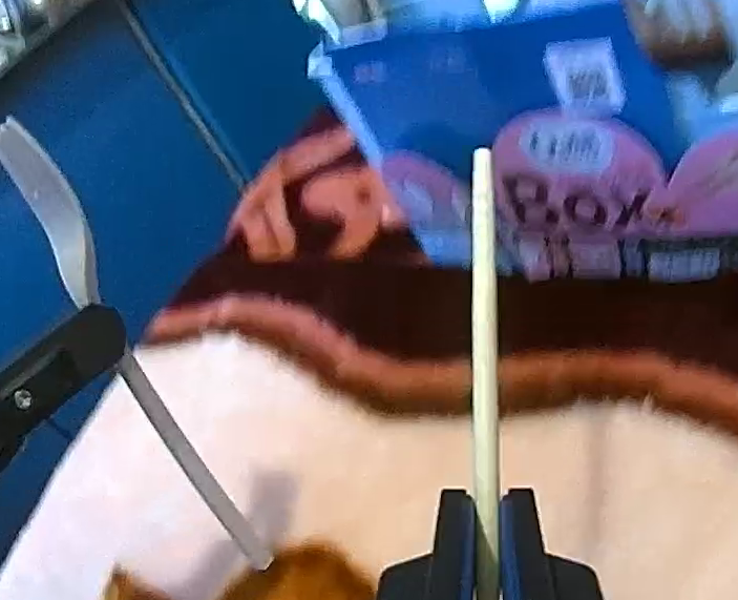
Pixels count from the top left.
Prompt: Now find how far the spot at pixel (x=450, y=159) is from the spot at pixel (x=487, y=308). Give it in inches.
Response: I get 4.3 inches.

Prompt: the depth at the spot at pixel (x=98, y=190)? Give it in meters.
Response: It's 0.695 meters away.

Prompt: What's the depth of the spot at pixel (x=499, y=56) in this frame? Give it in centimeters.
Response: It's 18.6 centimeters away.

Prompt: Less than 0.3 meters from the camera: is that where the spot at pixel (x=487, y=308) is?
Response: Yes.

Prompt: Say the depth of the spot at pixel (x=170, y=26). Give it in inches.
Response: Maybe 26.9 inches.

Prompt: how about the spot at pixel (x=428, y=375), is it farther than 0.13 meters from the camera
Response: Yes.

